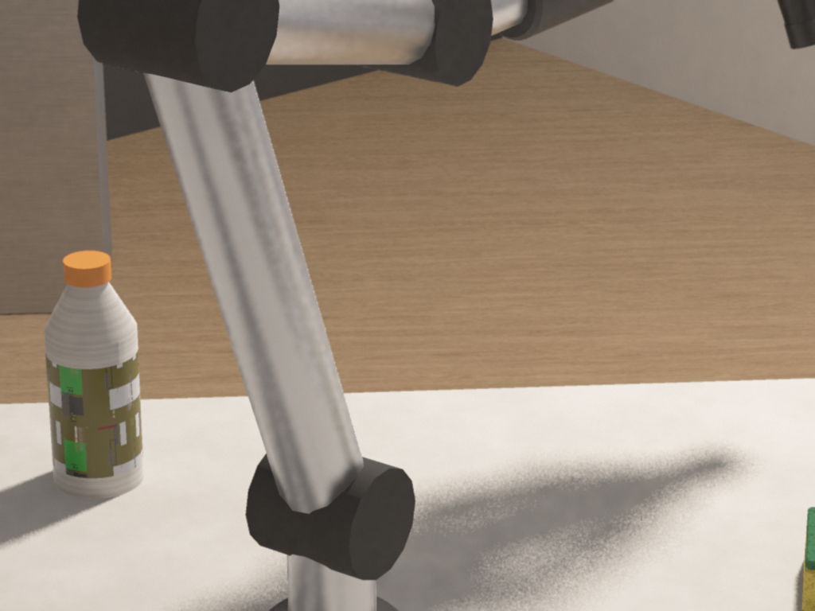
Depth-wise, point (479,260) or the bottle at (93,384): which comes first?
It looks like the bottle at (93,384) is nearer.
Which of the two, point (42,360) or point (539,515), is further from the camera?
It's point (42,360).
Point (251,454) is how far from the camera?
The camera is 1.72 m from point (251,454).
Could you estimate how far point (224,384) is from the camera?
Roughly 3.70 m from the viewpoint.
